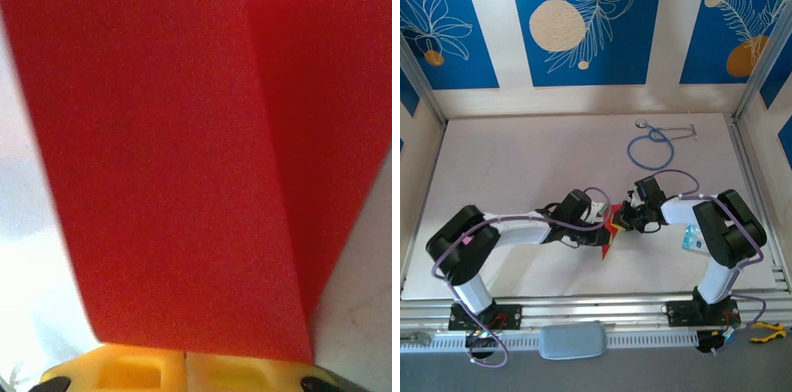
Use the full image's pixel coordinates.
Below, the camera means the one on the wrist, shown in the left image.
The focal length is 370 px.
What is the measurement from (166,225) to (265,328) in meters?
0.026

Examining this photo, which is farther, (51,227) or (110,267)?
(51,227)

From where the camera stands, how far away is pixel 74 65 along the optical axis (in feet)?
0.186

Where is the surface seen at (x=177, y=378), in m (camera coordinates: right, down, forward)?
(-0.003, 0.031, 0.063)

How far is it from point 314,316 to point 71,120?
0.174 feet

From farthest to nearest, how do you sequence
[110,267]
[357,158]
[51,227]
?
[51,227], [110,267], [357,158]

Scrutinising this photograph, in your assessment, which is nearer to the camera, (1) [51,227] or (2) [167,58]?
(2) [167,58]

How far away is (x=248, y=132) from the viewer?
0.054 meters

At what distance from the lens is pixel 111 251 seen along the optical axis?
6.8cm

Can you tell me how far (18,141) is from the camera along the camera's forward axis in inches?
5.01

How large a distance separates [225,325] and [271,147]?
3.5 cm

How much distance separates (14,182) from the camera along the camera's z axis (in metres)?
0.144

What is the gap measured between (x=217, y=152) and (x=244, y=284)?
2.4cm

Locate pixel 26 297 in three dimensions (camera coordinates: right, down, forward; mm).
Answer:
(-94, 56, 198)

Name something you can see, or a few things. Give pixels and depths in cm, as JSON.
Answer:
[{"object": "red paper", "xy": [166, 167], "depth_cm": 5.9}]

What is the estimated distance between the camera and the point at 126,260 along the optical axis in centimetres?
6.8

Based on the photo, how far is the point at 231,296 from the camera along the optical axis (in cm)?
6.6

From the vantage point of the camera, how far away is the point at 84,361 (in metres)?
0.068
